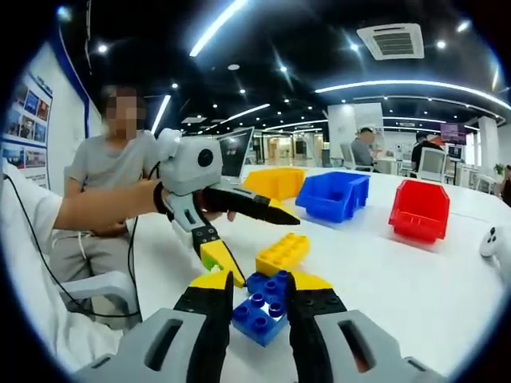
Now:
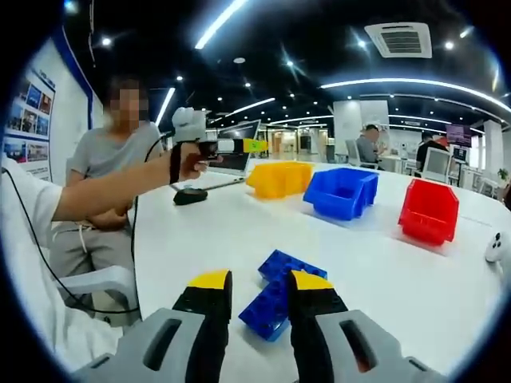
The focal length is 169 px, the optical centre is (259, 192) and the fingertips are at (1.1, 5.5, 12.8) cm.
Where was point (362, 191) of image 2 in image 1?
[352, 194]
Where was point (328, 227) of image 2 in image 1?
[320, 229]
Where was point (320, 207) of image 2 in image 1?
[312, 210]
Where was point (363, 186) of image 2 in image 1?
[353, 188]
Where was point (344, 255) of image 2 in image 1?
[335, 256]
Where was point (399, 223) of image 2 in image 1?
[390, 223]
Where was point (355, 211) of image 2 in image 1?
[346, 213]
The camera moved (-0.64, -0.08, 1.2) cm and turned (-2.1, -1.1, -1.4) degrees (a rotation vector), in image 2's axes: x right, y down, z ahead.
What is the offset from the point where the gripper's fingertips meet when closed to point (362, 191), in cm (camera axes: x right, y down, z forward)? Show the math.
Match in image 1: (352, 194)
Lens distortion: too large to triangulate
Depth by eye ≈ 27.3 cm
Right of the camera ≈ 19.4 cm
Down from the camera ≈ -0.1 cm
Offset = (right, down, depth) − fingertips = (19.4, -0.1, 27.3) − (1.1, 5.5, 12.8) = (18.3, -5.6, 14.5) cm
Between the fingers? no
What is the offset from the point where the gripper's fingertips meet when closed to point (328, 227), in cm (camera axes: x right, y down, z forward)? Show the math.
Match in image 1: (320, 229)
Lens distortion: small
Corrected for the turn = (320, 229) rotated by (2.1, 1.1, 1.4) degrees = (322, 224)
Parallax in x = 322 − 328 = -6 px, too small to triangulate
Depth by eye ≈ 27.4 cm
Right of the camera ≈ 12.2 cm
Down from the camera ≈ 6.0 cm
Offset = (right, down, depth) − fingertips = (12.2, 6.0, 27.4) − (1.1, 5.5, 12.8) = (11.1, 0.5, 14.6) cm
Between the fingers? no
